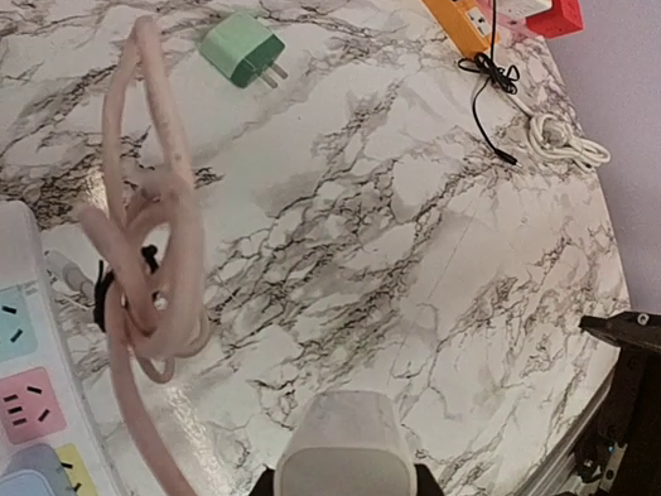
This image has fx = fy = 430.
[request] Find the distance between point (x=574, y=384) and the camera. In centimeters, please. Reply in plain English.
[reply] Approximately 44.8 centimeters.
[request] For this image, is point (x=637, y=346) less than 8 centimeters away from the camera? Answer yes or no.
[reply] No.
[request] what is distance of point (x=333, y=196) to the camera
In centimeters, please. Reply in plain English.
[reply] That's 31.2 centimeters.
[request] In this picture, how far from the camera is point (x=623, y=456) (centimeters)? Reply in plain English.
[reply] 17.1 centimeters.
